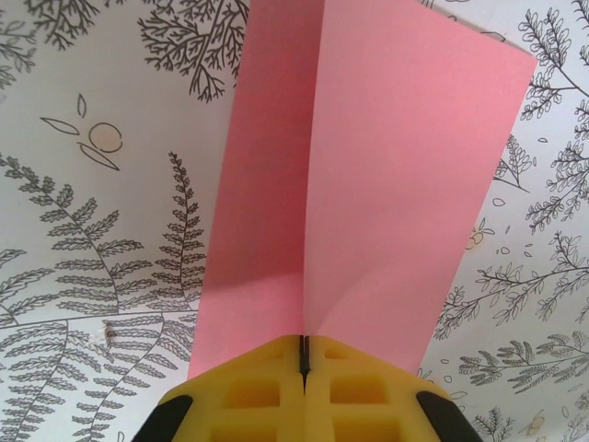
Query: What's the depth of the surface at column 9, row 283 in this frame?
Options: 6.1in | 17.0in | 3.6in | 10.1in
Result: 3.6in
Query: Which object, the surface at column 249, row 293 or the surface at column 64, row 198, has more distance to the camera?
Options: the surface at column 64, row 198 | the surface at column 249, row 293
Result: the surface at column 249, row 293
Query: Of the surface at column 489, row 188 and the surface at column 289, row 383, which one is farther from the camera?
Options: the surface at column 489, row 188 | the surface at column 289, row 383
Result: the surface at column 489, row 188
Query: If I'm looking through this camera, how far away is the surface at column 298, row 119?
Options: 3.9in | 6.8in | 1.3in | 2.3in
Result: 3.9in
